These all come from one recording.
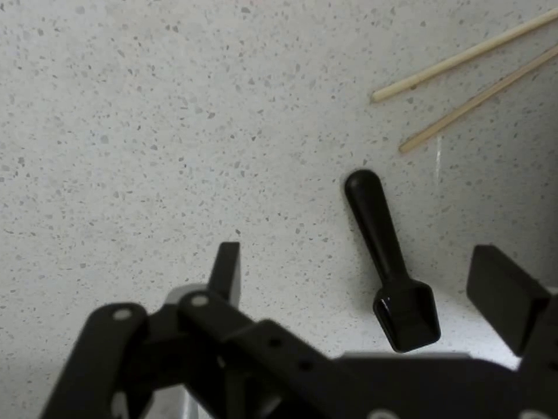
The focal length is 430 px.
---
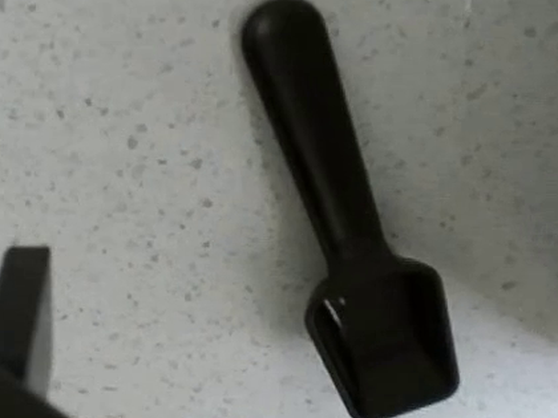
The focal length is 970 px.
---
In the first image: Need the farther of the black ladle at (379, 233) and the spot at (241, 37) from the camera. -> The black ladle at (379, 233).
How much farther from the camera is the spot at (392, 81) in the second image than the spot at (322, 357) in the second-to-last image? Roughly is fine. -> 22 cm.
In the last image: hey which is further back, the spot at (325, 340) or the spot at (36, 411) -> The spot at (325, 340).
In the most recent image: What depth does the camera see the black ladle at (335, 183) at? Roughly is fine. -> ~30 cm.
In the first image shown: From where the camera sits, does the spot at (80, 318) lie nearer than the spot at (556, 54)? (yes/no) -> No.
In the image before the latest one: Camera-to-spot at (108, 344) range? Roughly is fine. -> ~10 cm.
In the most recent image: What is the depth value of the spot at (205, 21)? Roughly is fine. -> ~28 cm.
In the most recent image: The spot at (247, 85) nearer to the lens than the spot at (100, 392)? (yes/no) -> Yes.
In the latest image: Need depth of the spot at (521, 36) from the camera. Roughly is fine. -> ~30 cm.
